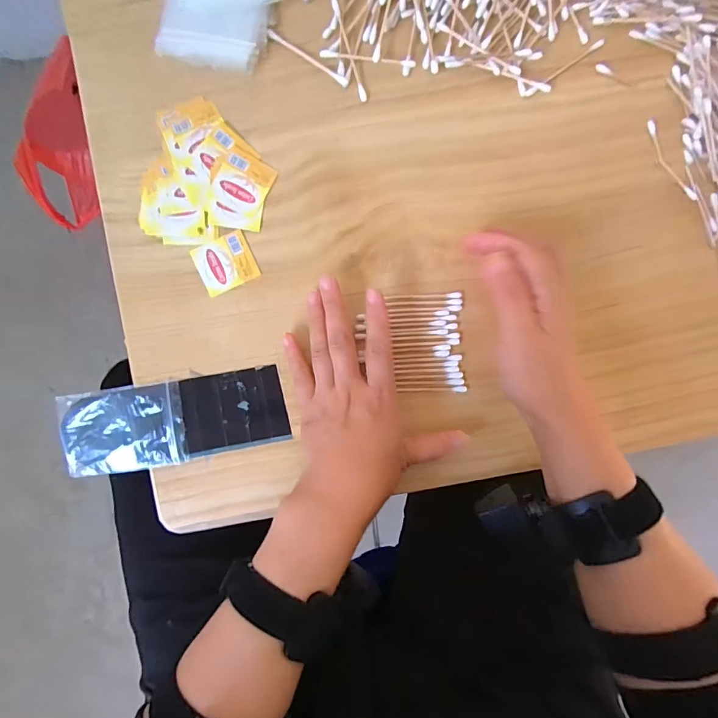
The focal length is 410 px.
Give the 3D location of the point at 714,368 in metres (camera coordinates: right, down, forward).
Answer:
(0.284, 0.008, 0.324)

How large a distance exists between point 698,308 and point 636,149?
0.135 metres

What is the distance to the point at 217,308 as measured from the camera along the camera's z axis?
0.315 m

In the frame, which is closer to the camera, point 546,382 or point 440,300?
point 546,382

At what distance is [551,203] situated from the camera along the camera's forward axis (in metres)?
0.316

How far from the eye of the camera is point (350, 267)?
1.027 ft

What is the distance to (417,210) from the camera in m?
0.313

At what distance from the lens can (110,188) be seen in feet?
1.021

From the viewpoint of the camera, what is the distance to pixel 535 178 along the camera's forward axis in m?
0.314

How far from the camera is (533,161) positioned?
31.2 centimetres

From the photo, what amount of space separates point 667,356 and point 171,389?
1.283 ft

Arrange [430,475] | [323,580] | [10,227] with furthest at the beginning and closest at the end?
[10,227], [430,475], [323,580]

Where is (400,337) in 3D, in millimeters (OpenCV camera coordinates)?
(31, -16, 311)

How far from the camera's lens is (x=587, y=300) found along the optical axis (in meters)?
0.318

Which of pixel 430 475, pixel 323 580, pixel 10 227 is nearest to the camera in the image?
pixel 323 580

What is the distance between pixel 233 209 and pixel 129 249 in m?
0.086

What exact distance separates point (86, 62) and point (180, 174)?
0.110 m

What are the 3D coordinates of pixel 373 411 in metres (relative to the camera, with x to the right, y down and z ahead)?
(0.010, 0.035, 0.273)

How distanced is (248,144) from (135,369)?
19.5 centimetres

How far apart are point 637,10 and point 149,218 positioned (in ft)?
1.326

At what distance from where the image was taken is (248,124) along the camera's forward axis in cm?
31.2

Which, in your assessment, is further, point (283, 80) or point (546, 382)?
point (283, 80)
